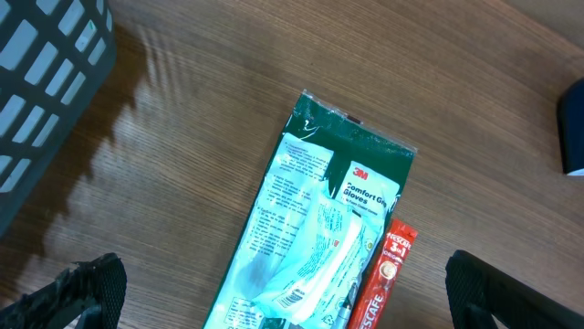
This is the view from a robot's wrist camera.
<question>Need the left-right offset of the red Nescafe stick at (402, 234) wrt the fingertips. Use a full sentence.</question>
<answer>Lining my fingers up with the red Nescafe stick at (402, 234) takes a sideways move of 11.4 cm right.</answer>
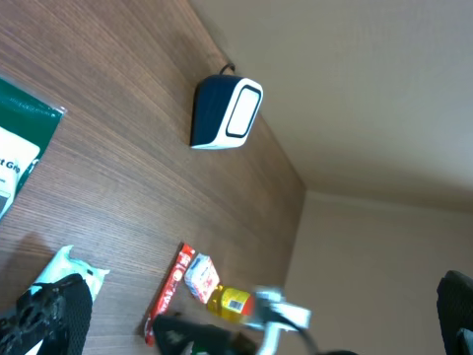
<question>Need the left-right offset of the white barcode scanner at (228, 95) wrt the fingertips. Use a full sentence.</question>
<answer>Lining my fingers up with the white barcode scanner at (228, 95) takes a sideways move of 6.3 cm left.</answer>
